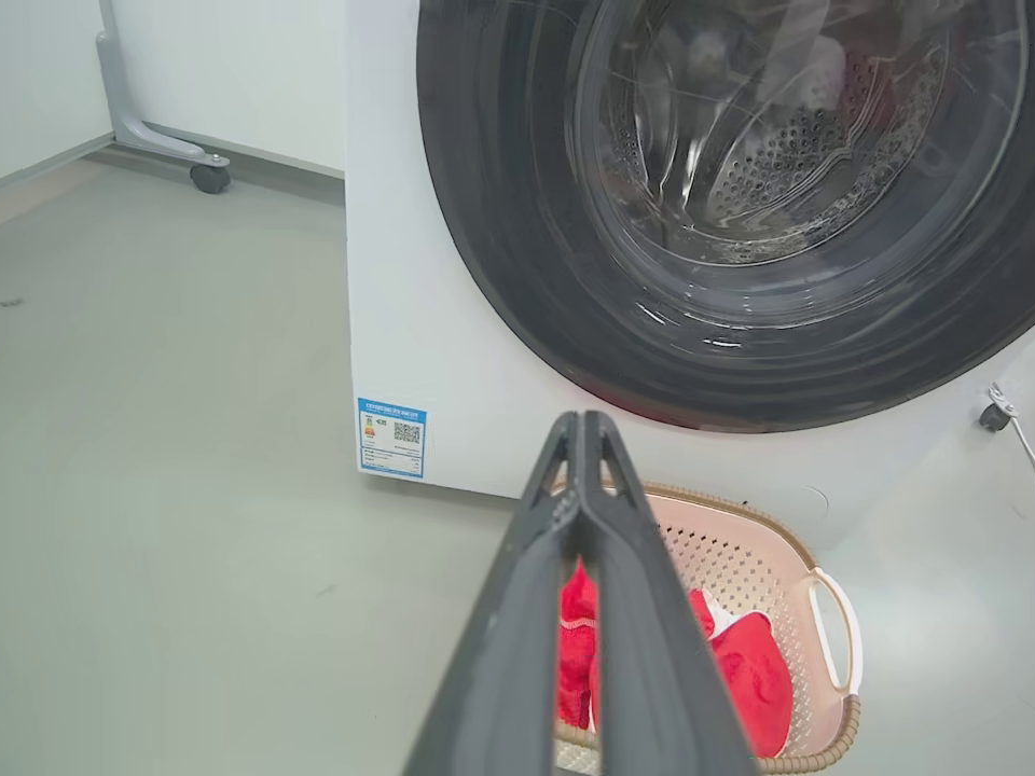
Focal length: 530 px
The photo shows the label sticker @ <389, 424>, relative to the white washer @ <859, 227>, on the left.
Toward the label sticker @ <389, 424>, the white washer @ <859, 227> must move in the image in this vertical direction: down.
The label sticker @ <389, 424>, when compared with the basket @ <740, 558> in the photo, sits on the left.
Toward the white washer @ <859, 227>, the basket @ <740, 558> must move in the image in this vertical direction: up.
